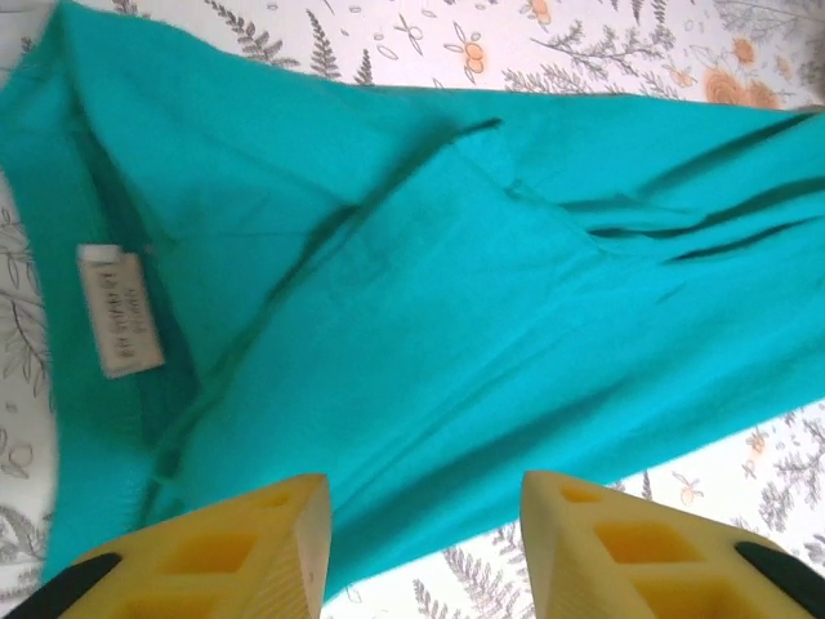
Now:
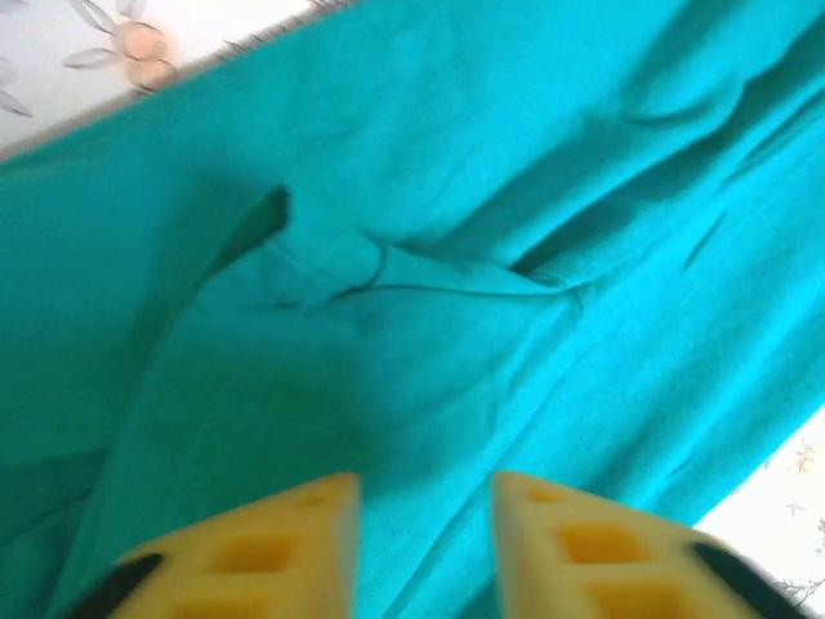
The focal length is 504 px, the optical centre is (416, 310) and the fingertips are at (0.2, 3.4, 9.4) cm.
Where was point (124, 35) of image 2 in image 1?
[468, 46]
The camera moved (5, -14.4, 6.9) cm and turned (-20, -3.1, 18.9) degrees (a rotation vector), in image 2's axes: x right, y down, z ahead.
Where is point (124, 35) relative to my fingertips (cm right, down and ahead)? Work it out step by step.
Match in image 1: (468, 46)
Lens distortion: small
Without the rotation = (468, 46) rotated by (20, 3.1, -18.9) degrees = (364, -250)
Shift in y = -250 − 35 = -285 px
Pixels from centre = -250 − 310 = -560 px
Depth = (focal length × move down − pixels from centre × move ahead) ÷ shift = (504 × (-14.4) − (-560) × 6.9) ÷ (-285) = (-7257.6 − (-3864)) ÷ (-285) = -3393.6 ÷ (-285) = 11.9 cm
Right of the camera ≈ -7.0 cm
Down from the camera ≈ -6.6 cm
From the fingertips = (right, down, depth) − fingertips = (-7.0, -6.6, 11.9) − (0.2, 3.4, 9.4) = (-7.2, -10.0, 2.5) cm
Between the fingers? no
